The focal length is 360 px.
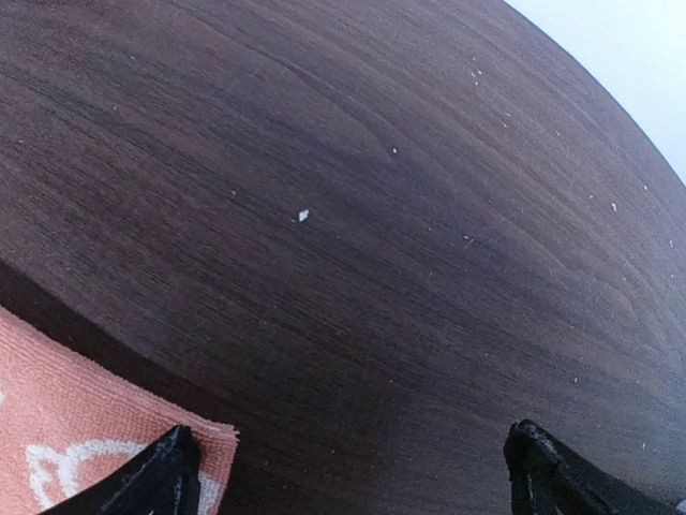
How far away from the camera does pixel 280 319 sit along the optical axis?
120 millimetres

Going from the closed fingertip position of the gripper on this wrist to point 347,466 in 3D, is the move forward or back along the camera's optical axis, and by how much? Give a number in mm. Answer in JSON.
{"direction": "forward", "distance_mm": 21}

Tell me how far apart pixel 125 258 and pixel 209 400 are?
55 millimetres

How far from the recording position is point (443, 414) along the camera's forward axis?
0.426 feet

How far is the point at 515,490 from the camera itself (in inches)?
3.24

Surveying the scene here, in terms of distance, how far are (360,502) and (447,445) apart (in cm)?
4.1

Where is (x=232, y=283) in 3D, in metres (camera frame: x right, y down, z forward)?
(-0.039, 0.010, 0.118)

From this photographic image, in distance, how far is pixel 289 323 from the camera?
121 mm

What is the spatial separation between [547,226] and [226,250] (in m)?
0.16

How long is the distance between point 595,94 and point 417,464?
1.099 ft

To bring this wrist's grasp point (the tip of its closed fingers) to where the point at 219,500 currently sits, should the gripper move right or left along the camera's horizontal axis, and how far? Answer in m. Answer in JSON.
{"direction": "left", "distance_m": 0.043}

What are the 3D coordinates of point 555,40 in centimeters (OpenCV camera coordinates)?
(19.7, -20.4, 26.4)

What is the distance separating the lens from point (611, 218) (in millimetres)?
209

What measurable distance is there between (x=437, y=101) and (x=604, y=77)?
0.25 metres

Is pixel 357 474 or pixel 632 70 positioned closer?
pixel 357 474

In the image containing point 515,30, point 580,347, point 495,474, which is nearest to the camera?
point 495,474

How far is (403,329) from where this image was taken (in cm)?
13.4

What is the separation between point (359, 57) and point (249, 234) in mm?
110

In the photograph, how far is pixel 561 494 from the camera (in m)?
0.06

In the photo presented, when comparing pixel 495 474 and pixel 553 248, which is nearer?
pixel 495 474

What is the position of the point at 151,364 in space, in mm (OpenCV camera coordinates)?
(-63, 35, 102)

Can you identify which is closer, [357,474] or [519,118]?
[357,474]

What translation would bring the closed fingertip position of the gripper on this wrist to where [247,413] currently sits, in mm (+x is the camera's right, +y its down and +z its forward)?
(-35, -3, 16)

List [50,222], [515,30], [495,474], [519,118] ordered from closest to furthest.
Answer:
[50,222] → [495,474] → [519,118] → [515,30]

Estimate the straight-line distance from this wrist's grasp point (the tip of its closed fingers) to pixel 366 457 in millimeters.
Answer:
30

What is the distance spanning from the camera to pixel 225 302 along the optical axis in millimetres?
116

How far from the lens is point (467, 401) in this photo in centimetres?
13.5
